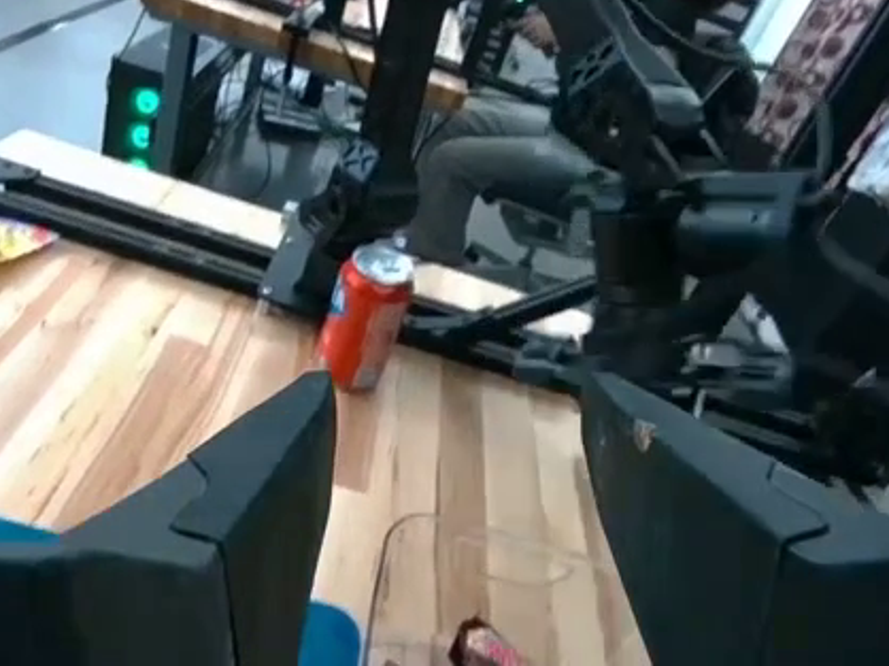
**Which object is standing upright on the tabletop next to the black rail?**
A red can

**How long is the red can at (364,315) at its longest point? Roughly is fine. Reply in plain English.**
Maybe 14 cm.

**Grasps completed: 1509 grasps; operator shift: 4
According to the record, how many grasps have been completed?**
1509 grasps

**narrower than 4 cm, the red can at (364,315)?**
No

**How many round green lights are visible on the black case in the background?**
Three round green lights are visible.

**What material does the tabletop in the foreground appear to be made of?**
Wood

